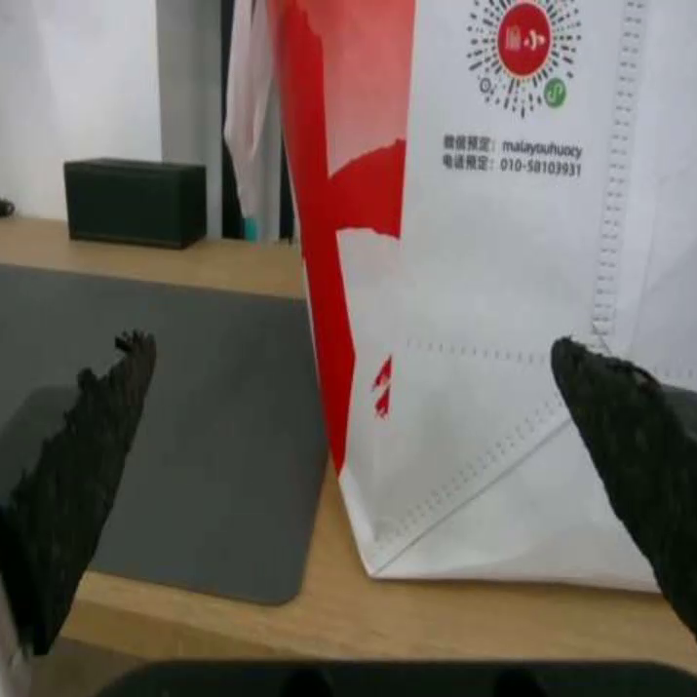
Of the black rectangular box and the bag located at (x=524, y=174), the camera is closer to the bag.
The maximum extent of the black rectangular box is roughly 22.5 cm.
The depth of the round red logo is 19.1 cm.
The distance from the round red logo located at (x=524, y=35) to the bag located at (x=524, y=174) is 4.1 cm.
